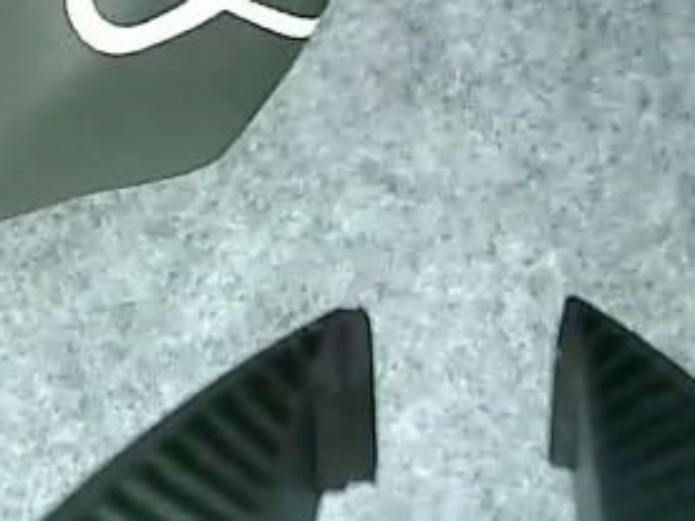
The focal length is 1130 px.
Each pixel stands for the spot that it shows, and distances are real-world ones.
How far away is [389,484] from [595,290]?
0.180 ft

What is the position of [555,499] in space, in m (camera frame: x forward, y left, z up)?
(0.218, -0.039, -0.045)

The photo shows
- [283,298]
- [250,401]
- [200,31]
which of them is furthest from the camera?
[283,298]

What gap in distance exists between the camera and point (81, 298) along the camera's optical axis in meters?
0.214

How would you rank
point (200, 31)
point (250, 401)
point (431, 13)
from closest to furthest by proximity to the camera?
point (250, 401) → point (200, 31) → point (431, 13)

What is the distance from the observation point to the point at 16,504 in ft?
0.758

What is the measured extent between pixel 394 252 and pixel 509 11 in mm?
48

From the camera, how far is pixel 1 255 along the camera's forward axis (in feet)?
0.700

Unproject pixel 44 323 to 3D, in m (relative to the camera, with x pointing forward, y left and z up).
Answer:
(0.217, 0.056, -0.011)

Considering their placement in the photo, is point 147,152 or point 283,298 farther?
point 283,298

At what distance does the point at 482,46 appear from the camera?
0.190 meters

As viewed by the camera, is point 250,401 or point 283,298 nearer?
point 250,401

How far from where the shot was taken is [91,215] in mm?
209

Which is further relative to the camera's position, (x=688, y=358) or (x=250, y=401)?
(x=688, y=358)

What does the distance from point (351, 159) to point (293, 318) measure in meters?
0.032

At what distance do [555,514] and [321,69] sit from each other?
0.313 feet

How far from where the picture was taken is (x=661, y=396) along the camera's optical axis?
11.7 centimetres

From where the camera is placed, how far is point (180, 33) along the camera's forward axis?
15.7cm

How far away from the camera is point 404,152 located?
0.198 metres

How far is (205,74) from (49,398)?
0.084m

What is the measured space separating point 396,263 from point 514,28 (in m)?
0.047

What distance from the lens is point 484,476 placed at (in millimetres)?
218

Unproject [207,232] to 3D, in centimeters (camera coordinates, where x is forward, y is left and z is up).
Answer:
(20.7, 2.5, 0.5)
